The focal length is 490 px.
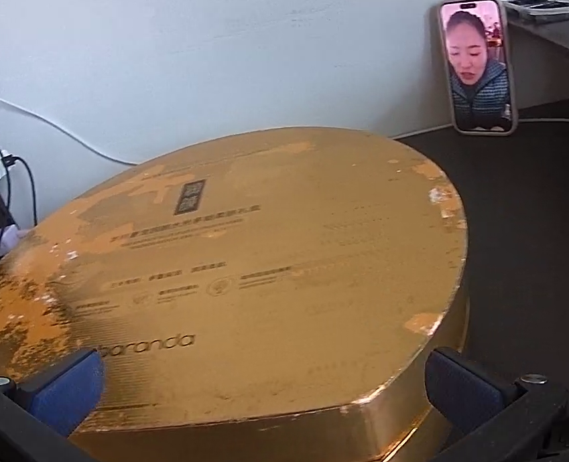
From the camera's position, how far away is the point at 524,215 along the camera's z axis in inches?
15.69

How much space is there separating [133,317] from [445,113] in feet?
1.603

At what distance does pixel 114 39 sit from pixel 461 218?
19.90 inches

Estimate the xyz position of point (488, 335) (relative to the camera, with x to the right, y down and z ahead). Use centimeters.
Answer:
(13.5, 6.8, 30.3)

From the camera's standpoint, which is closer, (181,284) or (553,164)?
(181,284)

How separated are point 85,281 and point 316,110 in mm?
393

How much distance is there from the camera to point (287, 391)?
0.202 metres

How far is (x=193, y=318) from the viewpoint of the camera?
0.257 m

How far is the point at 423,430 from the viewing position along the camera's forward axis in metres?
0.218

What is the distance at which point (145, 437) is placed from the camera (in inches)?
8.14

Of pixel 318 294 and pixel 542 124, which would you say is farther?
pixel 542 124

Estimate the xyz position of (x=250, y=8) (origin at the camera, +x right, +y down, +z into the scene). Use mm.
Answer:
(-40, -268, 555)

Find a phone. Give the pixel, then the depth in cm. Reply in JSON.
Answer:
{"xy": [477, 66], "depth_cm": 52.9}

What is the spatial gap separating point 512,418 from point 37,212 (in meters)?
0.763

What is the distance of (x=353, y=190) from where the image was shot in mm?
311

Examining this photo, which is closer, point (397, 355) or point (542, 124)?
point (397, 355)

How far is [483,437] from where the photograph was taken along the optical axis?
0.227 feet

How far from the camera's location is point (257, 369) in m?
0.216
